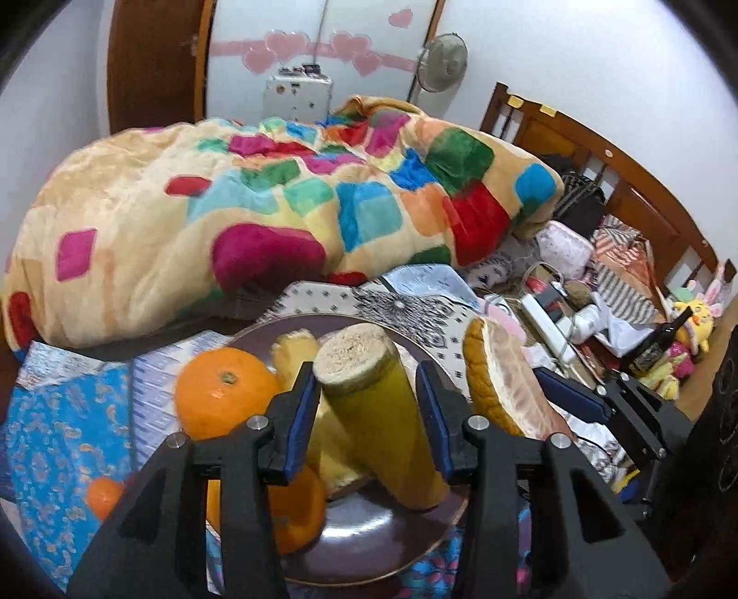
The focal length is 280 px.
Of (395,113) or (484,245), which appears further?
(395,113)

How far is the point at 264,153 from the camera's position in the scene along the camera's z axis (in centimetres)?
64.3

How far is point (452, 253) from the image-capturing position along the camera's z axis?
1.631 ft

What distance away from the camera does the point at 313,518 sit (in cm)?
10.2

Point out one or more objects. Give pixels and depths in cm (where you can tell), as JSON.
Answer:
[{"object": "colourful quilt", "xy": [276, 207], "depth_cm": 40.4}, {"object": "small orange", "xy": [104, 498]}, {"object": "brown plate", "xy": [405, 539], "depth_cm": 11.9}, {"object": "power strip", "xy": [548, 327], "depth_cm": 52.2}, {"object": "patterned blue cloth", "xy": [59, 437]}]

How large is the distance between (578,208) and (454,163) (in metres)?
0.578

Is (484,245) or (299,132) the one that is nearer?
(484,245)

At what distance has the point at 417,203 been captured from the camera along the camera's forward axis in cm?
48.8

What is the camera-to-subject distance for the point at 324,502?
0.114 metres

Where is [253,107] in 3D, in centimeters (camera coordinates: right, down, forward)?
(-73.6, -120.8, 139.3)

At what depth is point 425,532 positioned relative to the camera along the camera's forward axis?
12.1cm

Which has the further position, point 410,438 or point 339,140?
point 339,140

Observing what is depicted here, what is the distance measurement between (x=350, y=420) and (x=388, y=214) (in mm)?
408

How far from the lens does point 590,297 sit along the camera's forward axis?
1.970 feet

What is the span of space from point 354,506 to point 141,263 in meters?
0.380

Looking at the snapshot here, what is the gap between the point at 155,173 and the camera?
410mm

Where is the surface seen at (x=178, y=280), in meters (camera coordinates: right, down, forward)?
(-0.235, -0.020, 0.290)

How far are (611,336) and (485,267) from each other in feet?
1.349
